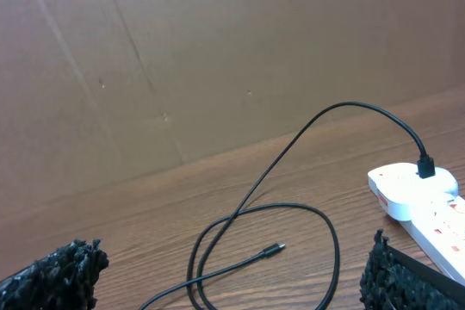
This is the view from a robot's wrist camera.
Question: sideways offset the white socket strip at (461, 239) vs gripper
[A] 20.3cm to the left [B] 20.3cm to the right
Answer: [B]

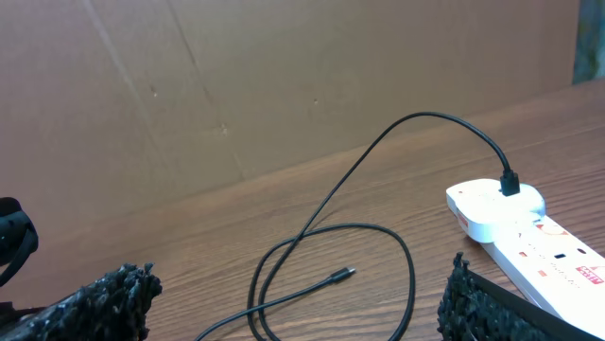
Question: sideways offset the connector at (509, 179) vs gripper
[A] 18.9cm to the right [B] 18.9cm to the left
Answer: [A]

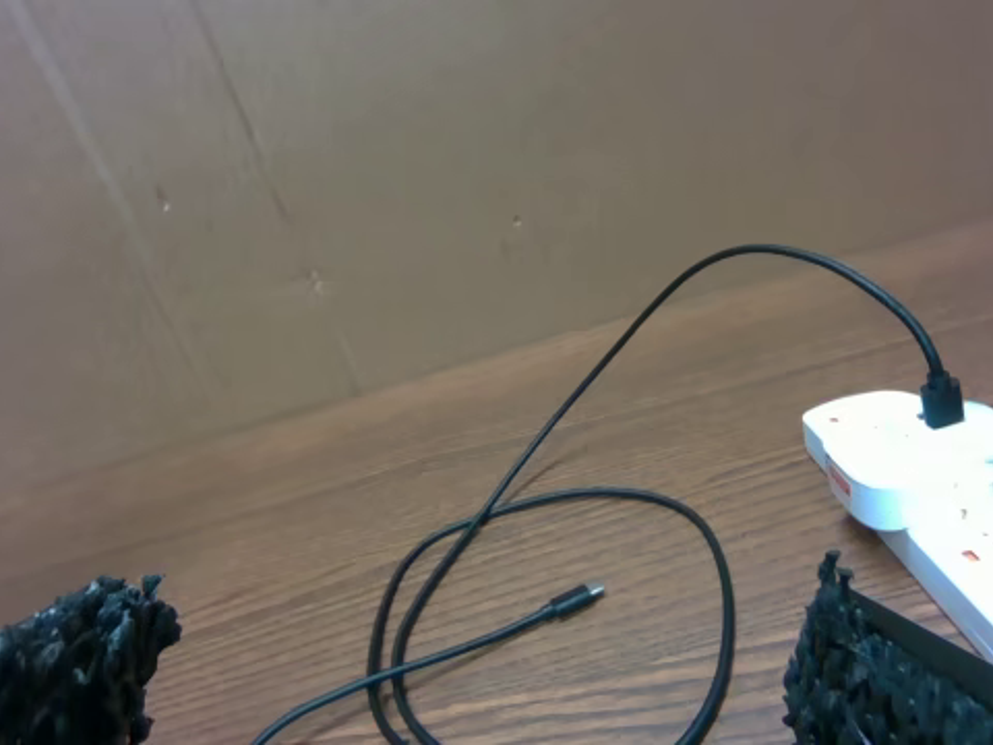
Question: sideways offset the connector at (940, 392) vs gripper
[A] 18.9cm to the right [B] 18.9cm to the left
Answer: [A]

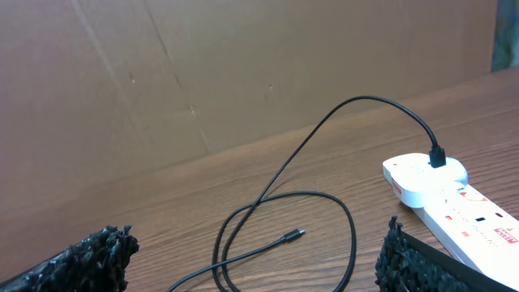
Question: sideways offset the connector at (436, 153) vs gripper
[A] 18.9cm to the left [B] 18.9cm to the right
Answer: [B]

